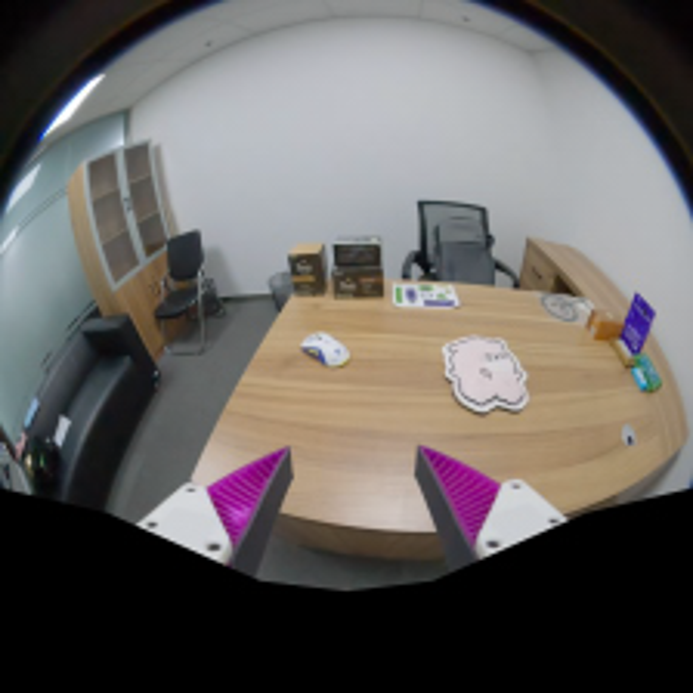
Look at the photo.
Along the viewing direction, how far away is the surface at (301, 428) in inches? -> 15.1
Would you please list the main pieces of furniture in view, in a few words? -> Desk, chairs, black sofa, cabinets
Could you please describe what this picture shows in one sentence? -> A two-fingered gripper with magenta pads faces a wooden desk in an office, with a white mouse, a pale pink mat and some boxes on it, and chairs, a cabinet and a black sofa around it.
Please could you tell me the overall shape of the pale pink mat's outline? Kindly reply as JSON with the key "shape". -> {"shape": "irregular, with wavy edges"}
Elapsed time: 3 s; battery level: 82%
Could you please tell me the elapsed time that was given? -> 3 s
